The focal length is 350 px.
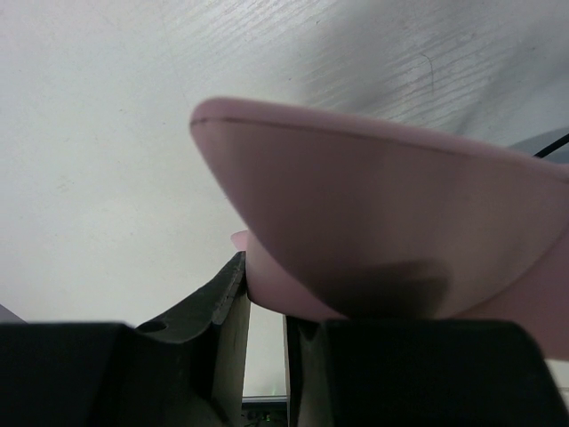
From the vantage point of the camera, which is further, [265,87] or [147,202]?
[147,202]

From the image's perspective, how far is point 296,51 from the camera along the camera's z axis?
0.166m

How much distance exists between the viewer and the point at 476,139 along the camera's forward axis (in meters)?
0.173

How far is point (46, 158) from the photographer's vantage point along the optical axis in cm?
25.3

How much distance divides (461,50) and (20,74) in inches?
9.74

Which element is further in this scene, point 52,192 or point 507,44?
point 52,192

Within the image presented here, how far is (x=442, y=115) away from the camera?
0.555 feet

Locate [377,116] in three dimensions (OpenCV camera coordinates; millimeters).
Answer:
(49, -52, 178)

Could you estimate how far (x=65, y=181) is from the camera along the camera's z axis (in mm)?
264

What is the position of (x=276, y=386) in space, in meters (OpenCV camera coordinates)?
(-0.006, 0.198, 0.410)

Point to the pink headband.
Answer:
[381, 241]

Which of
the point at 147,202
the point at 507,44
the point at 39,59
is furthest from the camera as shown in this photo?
the point at 147,202

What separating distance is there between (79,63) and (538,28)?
228 millimetres

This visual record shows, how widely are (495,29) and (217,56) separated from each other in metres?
0.127

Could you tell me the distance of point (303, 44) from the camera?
0.537 feet

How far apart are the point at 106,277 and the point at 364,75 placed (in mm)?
302

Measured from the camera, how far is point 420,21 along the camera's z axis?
147 mm

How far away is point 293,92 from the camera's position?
17.9cm
